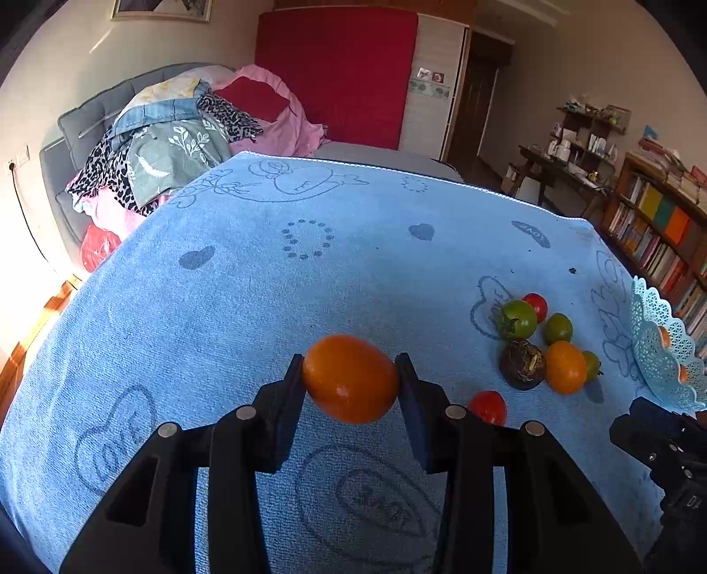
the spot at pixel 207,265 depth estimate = 20.9 cm.
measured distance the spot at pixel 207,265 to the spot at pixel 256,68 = 217.0 cm.
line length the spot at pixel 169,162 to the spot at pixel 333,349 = 87.1 cm.
